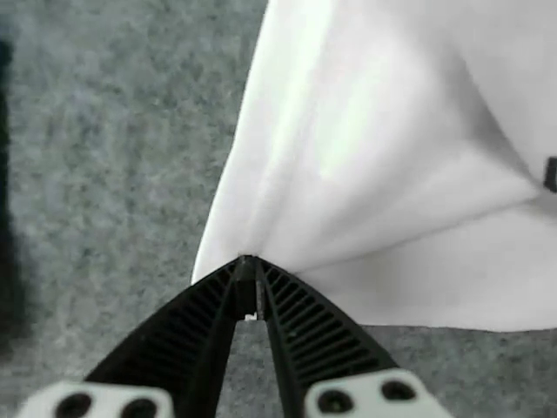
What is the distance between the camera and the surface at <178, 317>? 9.8 cm.
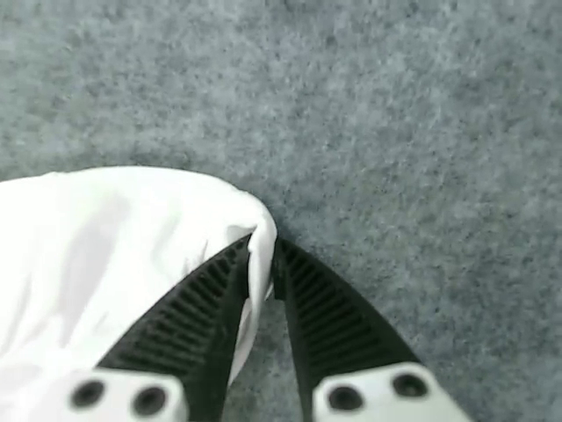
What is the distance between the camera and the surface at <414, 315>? 13.0 cm.
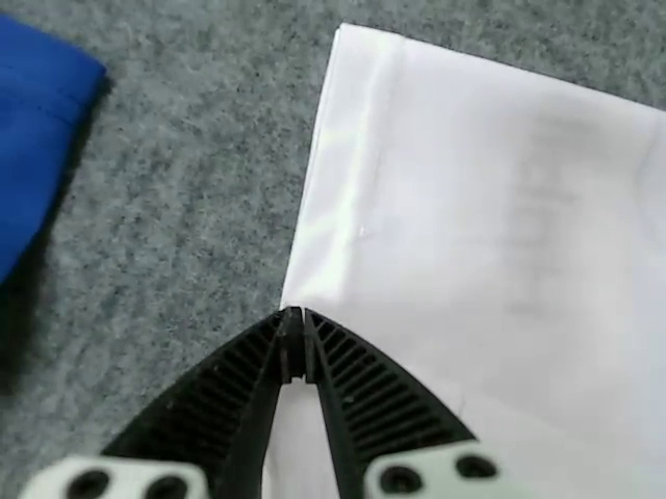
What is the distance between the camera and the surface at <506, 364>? 14.1 cm.
